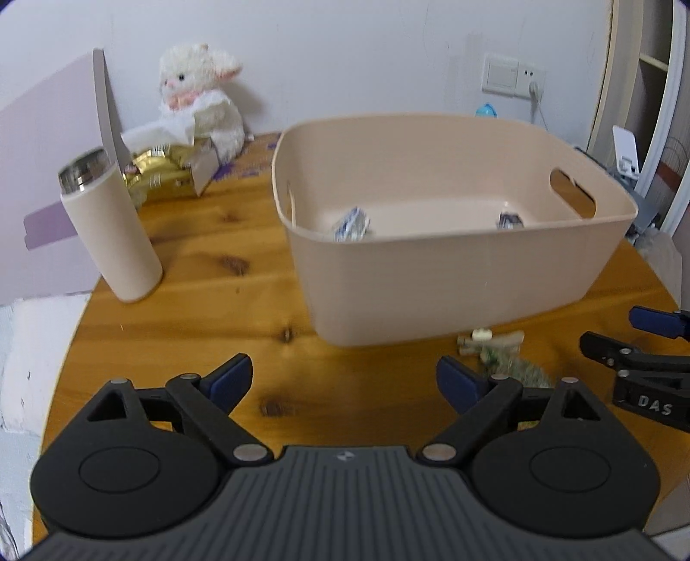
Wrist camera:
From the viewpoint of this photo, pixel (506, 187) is 36 centimeters away.
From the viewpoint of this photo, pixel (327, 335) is 23 centimeters away.
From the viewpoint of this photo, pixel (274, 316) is 27 centimeters away.
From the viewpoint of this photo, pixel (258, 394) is 22 centimeters away.
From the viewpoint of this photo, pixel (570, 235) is 17 centimeters away.
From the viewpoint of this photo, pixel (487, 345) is 22 centimeters away.
